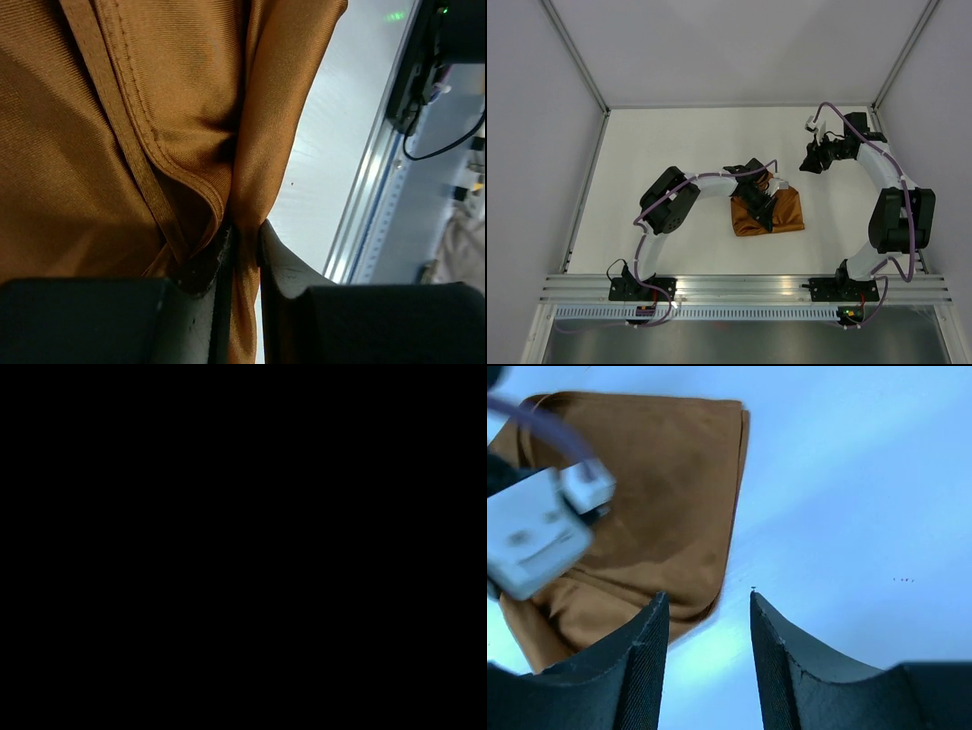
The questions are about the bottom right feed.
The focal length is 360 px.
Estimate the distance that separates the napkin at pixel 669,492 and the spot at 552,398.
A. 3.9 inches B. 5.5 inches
B. 5.5 inches
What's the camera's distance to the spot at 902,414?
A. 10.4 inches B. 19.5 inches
A. 10.4 inches
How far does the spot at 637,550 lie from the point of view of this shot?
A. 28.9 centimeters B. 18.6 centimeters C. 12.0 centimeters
A. 28.9 centimeters
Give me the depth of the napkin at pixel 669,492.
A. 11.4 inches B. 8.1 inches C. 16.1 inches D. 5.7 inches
A. 11.4 inches
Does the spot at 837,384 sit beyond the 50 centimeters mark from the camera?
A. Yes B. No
B. No
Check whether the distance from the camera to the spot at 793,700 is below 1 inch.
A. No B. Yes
A. No
